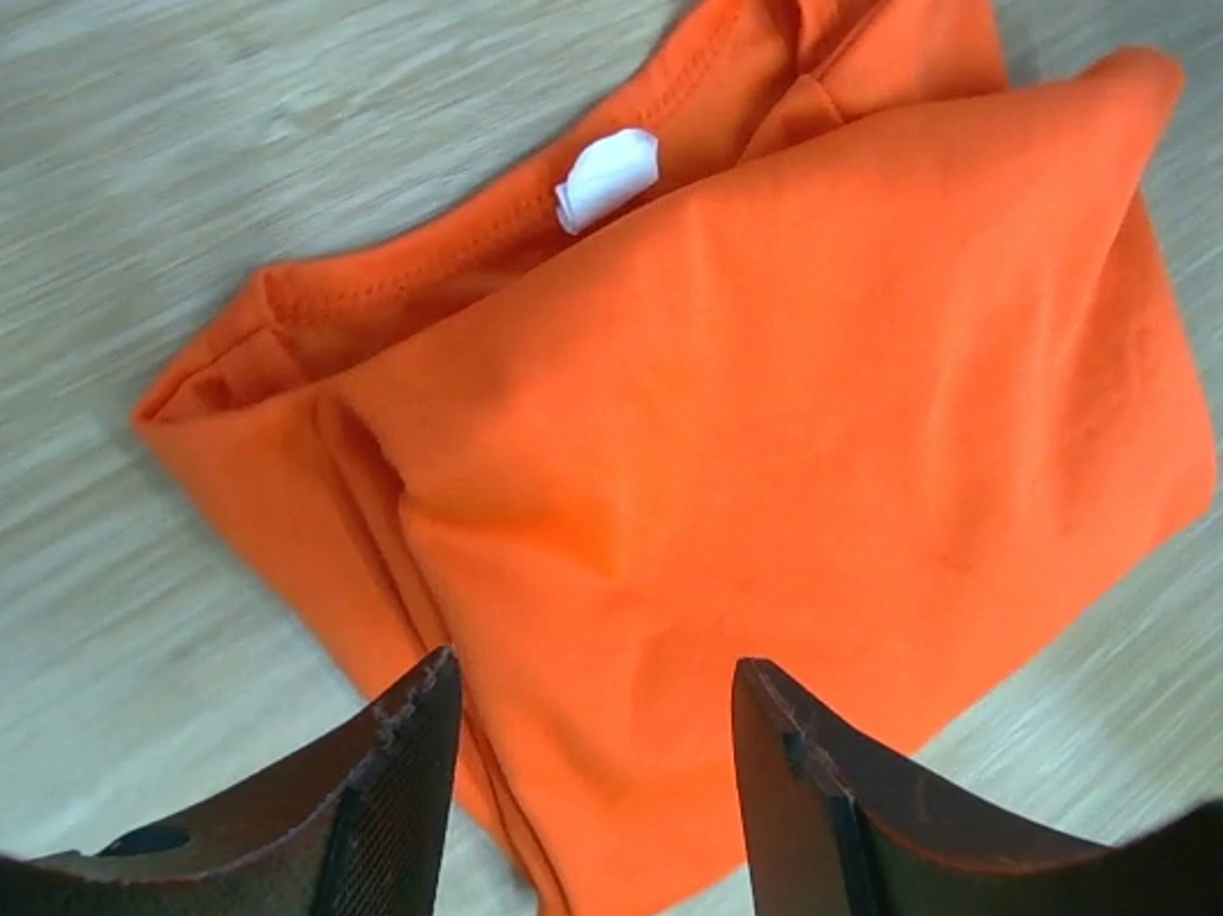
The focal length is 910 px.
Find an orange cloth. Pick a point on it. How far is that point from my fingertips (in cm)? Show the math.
Where the fingertips would meet: at (602, 670), depth ≈ 14.9 cm
Orange cloth: at (843, 414), depth ≈ 22.5 cm
Ahead = object depth − fingertip depth = 22.5 − 14.9 = 7.6 cm
Right of the fingertips ≈ 5.8 cm
Down from the fingertips ≈ -5.4 cm
Distance = √(ahead² + right² + down²) = √(7.6² + 5.8² + (-5.4)²) = 11.0 cm
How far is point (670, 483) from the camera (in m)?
0.211
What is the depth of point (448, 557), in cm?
19.0
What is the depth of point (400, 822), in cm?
10.1
